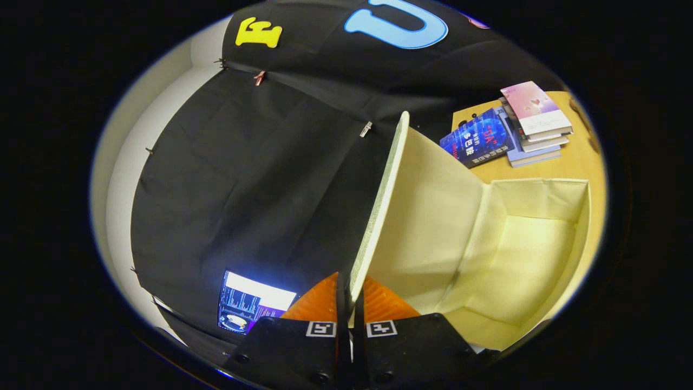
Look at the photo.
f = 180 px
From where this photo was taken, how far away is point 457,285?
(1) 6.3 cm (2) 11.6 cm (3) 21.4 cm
3
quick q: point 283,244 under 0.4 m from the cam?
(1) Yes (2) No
2
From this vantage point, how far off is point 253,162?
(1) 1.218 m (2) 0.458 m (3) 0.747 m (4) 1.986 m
3
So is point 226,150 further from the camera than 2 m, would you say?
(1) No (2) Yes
1
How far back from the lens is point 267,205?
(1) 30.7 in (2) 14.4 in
1
